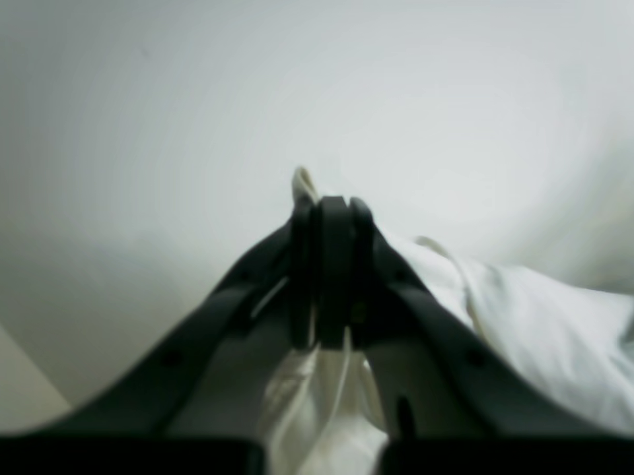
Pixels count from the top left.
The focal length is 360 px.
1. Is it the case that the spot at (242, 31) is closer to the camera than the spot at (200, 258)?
Yes.
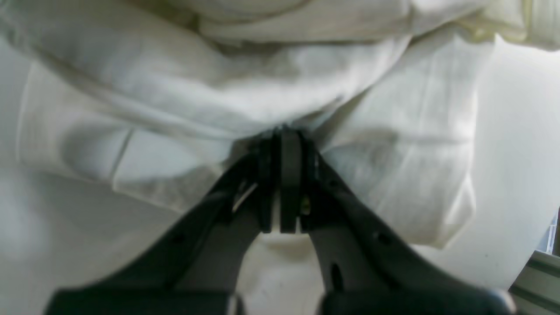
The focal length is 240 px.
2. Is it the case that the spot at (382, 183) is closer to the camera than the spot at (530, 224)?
Yes.
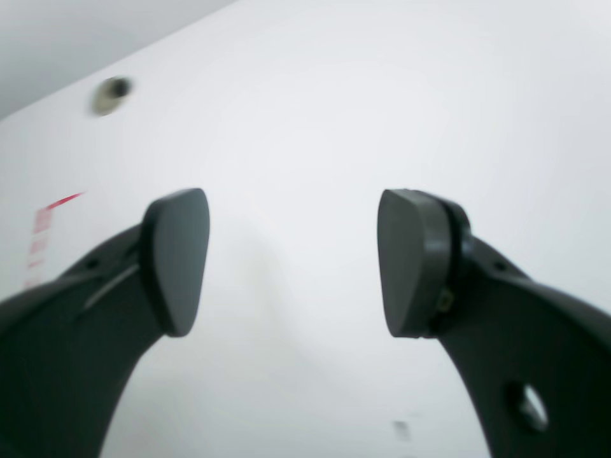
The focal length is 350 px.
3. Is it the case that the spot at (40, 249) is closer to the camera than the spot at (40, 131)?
Yes.
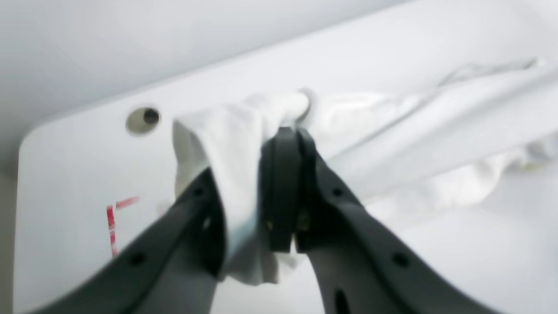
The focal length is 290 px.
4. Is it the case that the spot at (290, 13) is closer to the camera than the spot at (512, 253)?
No.
